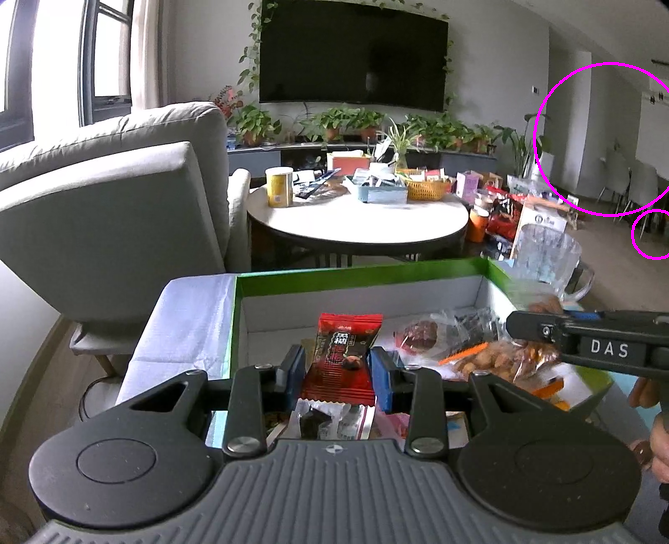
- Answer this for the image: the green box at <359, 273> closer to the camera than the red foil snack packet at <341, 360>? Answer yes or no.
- No
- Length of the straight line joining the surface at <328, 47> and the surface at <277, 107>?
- Approx. 0.666 metres
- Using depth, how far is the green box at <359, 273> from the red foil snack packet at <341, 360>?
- Approx. 0.171 metres
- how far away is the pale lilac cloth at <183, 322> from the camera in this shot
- Approx. 0.330 metres
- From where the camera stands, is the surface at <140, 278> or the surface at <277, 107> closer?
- The surface at <140, 278>
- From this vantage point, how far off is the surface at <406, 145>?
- Approx. 1.240 metres
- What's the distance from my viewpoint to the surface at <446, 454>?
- Approx. 0.057 metres
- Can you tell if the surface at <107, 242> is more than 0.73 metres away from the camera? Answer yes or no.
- No
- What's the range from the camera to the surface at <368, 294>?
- Approx. 0.325 metres
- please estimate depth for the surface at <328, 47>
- Approx. 2.011 metres
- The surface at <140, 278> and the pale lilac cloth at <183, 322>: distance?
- Approx. 0.381 metres
